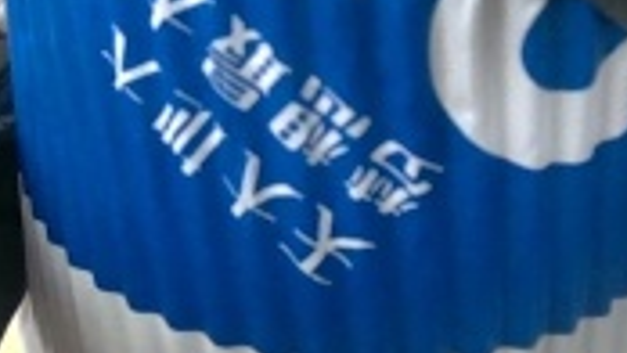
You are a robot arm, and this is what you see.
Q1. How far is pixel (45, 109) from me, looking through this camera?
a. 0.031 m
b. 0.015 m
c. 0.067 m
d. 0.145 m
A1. c

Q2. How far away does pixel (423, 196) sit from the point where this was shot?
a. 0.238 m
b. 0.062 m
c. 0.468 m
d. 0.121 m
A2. b

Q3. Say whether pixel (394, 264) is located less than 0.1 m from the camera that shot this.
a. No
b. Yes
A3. b

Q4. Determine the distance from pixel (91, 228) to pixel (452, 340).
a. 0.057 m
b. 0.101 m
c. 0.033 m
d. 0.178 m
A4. c

